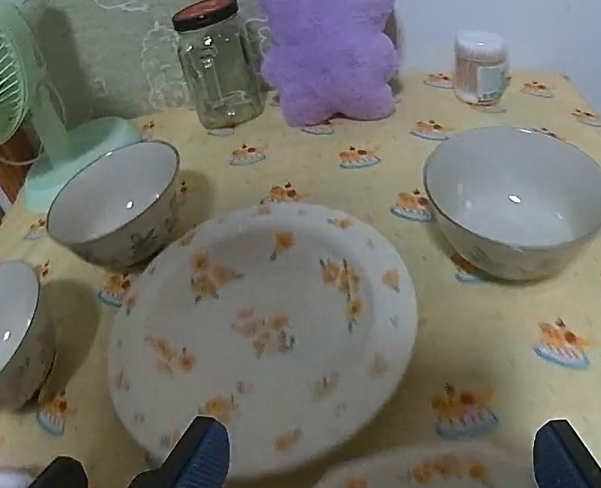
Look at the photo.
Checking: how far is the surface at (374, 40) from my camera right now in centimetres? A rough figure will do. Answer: about 44 cm
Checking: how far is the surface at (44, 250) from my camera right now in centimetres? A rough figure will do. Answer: about 45 cm
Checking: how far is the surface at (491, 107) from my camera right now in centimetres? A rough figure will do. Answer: about 47 cm
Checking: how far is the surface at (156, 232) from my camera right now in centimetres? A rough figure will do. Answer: about 36 cm
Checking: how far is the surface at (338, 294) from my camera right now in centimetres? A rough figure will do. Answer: about 32 cm
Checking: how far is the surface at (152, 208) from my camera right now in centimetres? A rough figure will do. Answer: about 34 cm
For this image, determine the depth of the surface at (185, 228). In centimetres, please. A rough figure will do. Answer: about 42 cm
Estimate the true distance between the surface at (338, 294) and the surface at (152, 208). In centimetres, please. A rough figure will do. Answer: about 15 cm
